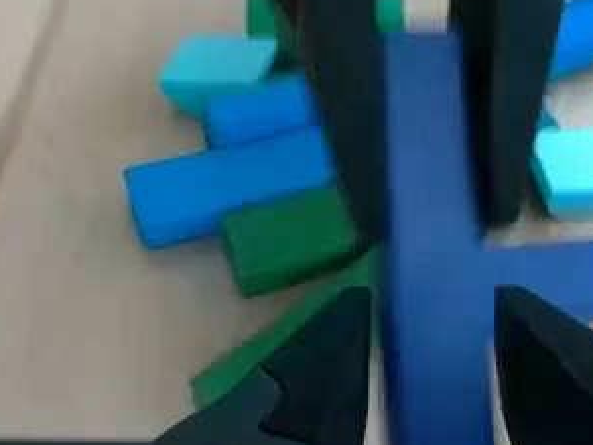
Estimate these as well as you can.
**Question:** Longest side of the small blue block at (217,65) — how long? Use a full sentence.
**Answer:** End to end, the small blue block at (217,65) spans about 41 millimetres.

